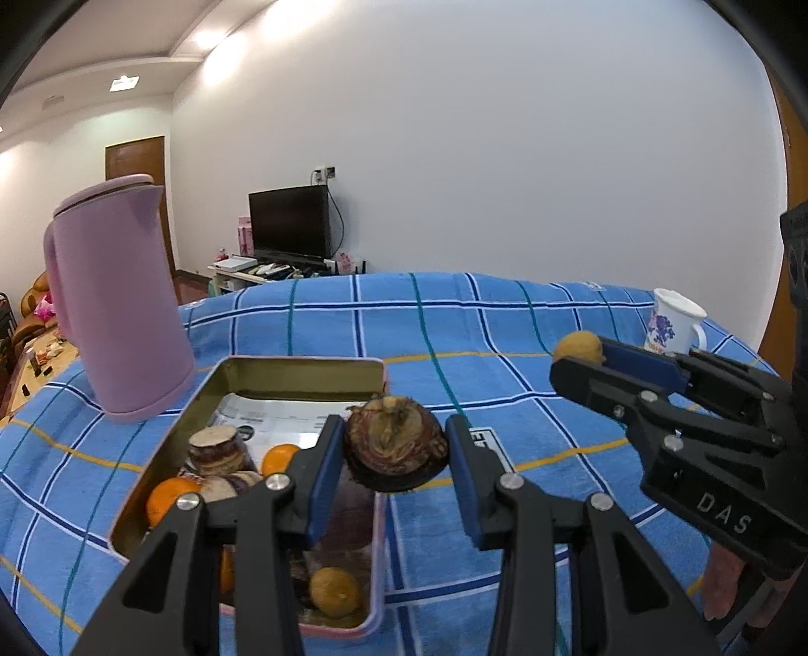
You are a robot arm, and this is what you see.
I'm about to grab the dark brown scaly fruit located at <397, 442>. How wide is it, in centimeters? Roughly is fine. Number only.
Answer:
4
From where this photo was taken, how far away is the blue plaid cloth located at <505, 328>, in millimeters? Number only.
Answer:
375
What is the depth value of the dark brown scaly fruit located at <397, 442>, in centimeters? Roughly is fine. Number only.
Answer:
10
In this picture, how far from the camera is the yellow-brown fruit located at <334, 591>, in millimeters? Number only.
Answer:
108
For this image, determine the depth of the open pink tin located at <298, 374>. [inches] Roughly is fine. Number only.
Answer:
10
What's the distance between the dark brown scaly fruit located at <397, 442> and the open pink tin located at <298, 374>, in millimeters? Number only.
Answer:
173
